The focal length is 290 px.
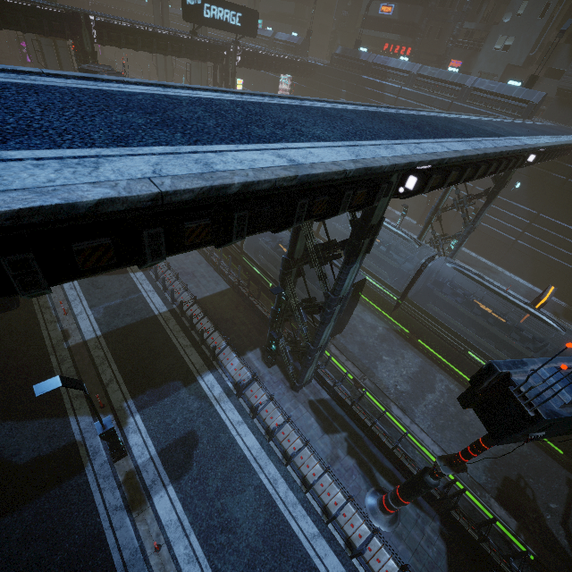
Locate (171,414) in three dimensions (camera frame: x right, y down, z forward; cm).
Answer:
(-508, 568, 1266)

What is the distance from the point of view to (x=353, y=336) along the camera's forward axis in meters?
19.8

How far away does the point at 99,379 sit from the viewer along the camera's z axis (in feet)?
43.4

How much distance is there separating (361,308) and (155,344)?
14.6 meters

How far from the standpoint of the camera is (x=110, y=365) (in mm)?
13828

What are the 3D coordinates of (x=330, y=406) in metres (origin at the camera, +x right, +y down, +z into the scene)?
(2.22, 6.04, 14.36)

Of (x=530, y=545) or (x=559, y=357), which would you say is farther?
(x=530, y=545)

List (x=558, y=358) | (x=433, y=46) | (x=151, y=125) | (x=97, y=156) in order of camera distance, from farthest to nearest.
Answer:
(x=433, y=46) > (x=558, y=358) > (x=151, y=125) > (x=97, y=156)

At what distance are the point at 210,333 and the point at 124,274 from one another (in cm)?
778

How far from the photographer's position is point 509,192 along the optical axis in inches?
1065

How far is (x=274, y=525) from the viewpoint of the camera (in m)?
10.4

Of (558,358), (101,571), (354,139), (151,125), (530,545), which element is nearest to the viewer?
(151,125)

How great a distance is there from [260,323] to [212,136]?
14372mm

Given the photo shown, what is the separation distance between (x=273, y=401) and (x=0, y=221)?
13.6m

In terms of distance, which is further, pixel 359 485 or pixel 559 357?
pixel 359 485

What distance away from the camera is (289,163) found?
375cm

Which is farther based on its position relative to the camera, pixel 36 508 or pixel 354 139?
pixel 36 508

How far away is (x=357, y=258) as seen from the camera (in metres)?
9.48

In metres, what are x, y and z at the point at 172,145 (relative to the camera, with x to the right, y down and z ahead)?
(-1.32, -1.65, 3.35)

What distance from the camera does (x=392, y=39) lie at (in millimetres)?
39094

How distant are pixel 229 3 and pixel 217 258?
24.1 metres

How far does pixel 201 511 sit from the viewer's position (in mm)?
10336

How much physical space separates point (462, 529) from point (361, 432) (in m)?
4.78
